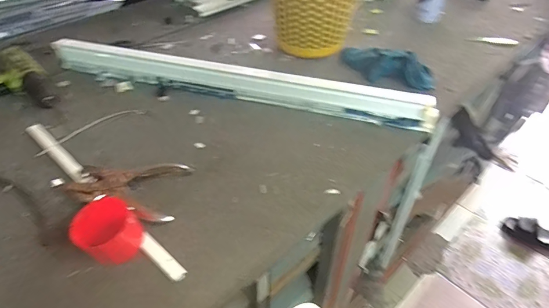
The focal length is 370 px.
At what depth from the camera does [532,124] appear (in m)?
2.336

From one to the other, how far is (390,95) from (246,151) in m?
0.255

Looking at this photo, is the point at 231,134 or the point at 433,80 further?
the point at 433,80

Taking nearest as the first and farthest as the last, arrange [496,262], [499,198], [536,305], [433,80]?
[433,80]
[536,305]
[496,262]
[499,198]

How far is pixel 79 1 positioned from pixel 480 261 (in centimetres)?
202.1

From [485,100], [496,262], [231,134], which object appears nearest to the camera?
[231,134]

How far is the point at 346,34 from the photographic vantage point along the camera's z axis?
804 millimetres

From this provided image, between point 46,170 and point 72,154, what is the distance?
46 millimetres

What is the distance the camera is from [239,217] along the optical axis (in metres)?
0.494

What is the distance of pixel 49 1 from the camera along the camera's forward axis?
1.479 meters

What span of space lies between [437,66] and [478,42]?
0.516 feet

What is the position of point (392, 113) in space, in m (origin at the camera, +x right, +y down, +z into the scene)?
(0.196, -0.068, 0.612)

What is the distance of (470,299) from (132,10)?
1.563m

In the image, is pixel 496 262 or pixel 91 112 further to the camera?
pixel 496 262

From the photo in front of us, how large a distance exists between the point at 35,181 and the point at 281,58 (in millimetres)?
508

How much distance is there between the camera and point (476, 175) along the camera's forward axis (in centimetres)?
175.7

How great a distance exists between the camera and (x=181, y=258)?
0.450m

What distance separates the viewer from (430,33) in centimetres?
86.9

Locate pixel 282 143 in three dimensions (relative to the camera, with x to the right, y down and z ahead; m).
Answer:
(0.014, -0.017, 0.595)

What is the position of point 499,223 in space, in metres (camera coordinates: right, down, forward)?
(1.024, 0.317, 1.672)

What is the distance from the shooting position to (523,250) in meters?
1.596

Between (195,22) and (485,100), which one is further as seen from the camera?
(485,100)

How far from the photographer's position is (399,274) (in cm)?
152.6
